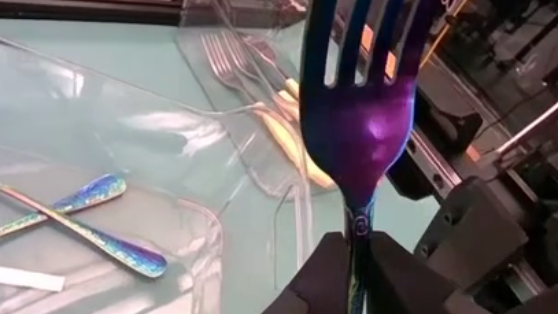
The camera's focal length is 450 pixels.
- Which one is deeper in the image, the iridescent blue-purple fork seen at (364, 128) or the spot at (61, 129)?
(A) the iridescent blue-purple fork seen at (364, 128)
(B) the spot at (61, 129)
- B
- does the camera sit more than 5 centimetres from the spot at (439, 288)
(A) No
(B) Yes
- B
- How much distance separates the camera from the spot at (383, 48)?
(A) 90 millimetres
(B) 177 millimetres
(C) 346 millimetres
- A
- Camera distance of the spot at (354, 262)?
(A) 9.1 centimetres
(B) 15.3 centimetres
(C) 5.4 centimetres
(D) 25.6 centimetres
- A
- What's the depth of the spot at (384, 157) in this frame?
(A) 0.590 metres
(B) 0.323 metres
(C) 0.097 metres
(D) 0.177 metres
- C
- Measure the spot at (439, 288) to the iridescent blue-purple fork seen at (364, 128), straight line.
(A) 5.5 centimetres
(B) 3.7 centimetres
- B
